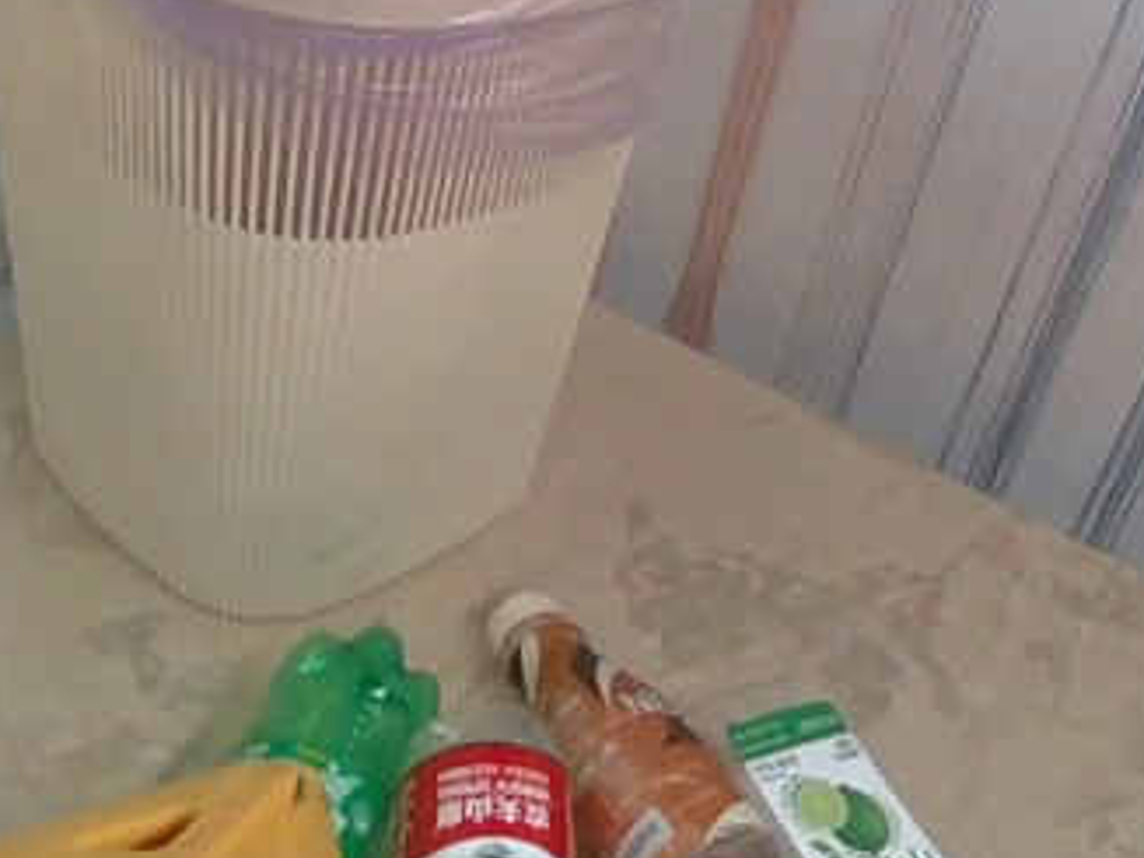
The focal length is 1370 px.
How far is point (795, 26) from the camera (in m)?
0.82
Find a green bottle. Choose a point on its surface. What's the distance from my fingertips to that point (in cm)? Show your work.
Where the fingertips would meet: at (770, 808), depth ≈ 9.4 cm
Green bottle: at (341, 712), depth ≈ 48.2 cm
Ahead = object depth - fingertip depth = 48.2 - 9.4 = 38.8 cm
Right of the fingertips ≈ -14.9 cm
Down from the fingertips ≈ 10.8 cm
Distance = sqrt(ahead^2 + right^2 + down^2) = sqrt(38.8^2 + (-14.9)^2 + 10.8^2) = 42.9 cm
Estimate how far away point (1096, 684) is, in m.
0.68
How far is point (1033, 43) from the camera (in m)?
0.76
